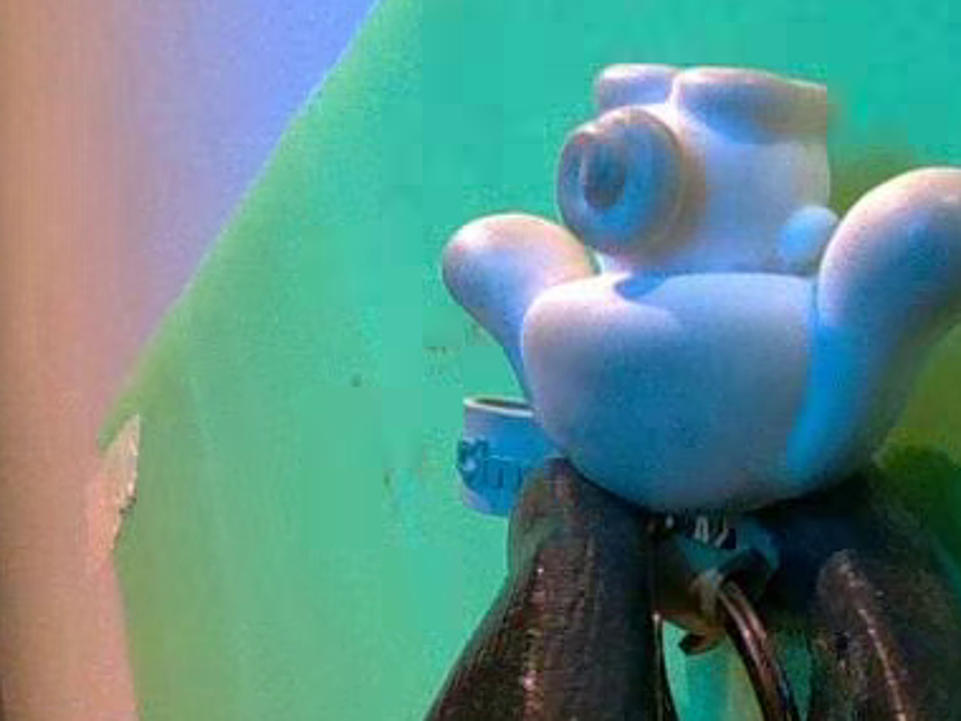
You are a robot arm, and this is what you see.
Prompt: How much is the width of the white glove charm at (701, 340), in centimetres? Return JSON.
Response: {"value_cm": 3.6}

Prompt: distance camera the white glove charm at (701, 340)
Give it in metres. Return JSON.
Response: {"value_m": 0.083}

